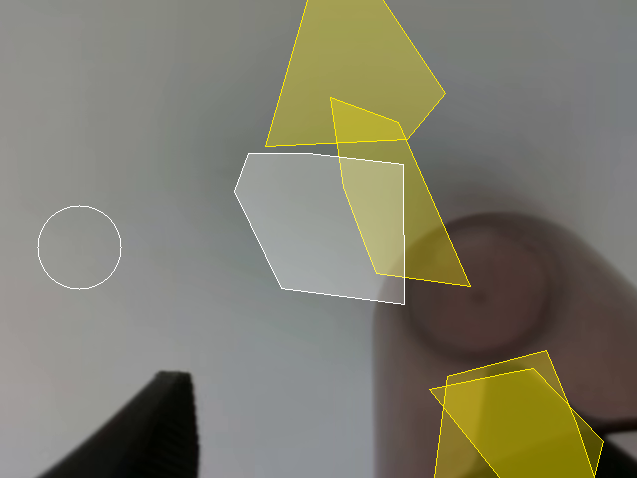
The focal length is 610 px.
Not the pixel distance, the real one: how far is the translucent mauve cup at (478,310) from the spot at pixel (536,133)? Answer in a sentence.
distance from the translucent mauve cup at (478,310) to the spot at pixel (536,133) is roughly 5.5 centimeters
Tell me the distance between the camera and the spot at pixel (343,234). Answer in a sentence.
The z-distance from the camera to the spot at pixel (343,234) is 18.2 centimeters.
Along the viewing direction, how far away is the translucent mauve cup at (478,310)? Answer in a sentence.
The estimated depth of the translucent mauve cup at (478,310) from the camera is 18.5 centimeters.
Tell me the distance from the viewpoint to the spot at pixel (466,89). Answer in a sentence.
The distance between the lens and the spot at pixel (466,89) is 16.5 centimeters.
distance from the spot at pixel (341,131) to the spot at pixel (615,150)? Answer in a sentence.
The 3D distance between the spot at pixel (341,131) and the spot at pixel (615,150) comes to 7.6 centimeters.
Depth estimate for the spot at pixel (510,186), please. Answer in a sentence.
From where the picture was taken, the spot at pixel (510,186) is about 17.4 centimeters away.
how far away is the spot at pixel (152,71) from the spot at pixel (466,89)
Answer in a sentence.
Measured point to point, the spot at pixel (466,89) and the spot at pixel (152,71) are 8.6 centimeters apart.
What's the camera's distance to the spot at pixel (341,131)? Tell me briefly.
The spot at pixel (341,131) sits 17.1 centimeters from the camera.
